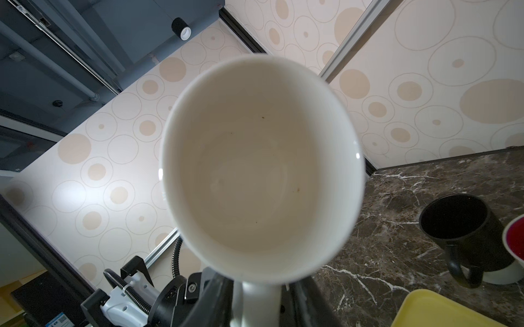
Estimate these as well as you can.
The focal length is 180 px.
If a scanner read this picture from top to bottom, which of the handle located at <470, 282> or the black mug located at <459, 221> would get scanned first?
a) the handle
b) the black mug
=> b)
If the gripper slid straight sideways into the handle located at <470, 282>, which side of the handle located at <470, 282>, as the camera sees it, would take the hit, right or left?
a) right
b) left
=> b)
